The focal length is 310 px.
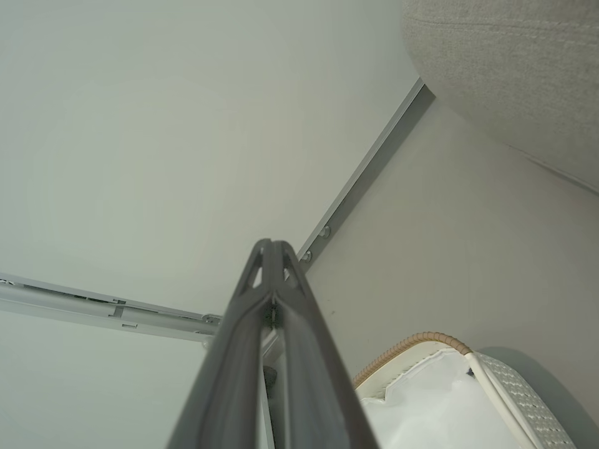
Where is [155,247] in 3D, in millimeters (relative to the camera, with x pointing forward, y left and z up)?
(741, 367, -60)

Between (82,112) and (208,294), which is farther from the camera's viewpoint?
(208,294)

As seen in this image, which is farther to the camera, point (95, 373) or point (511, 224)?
point (95, 373)

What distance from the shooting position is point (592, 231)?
1.359 ft

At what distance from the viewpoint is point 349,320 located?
72.9 cm

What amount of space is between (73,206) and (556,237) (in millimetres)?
868

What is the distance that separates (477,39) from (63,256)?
2.854 feet

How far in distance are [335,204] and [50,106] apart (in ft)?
2.116

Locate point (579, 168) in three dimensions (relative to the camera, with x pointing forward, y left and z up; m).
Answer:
(0.274, -0.233, 0.047)

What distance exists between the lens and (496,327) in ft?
1.552

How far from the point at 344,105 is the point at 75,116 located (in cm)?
53.4

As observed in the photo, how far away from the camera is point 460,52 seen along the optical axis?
0.272 m

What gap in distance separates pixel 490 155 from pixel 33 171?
34.23 inches

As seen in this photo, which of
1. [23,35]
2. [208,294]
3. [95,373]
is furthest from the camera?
[208,294]

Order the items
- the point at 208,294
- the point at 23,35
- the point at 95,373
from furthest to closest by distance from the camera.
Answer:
the point at 208,294
the point at 95,373
the point at 23,35

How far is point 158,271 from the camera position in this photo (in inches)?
30.95

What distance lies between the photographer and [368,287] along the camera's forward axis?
713 mm

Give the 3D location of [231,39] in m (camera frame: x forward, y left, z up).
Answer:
(0.531, 0.121, 0.332)

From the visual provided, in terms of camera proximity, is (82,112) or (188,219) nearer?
(82,112)

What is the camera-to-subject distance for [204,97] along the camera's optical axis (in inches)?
22.60

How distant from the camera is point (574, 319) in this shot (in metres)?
0.402

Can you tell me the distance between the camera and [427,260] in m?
0.603

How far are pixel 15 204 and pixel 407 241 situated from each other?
83.8 centimetres
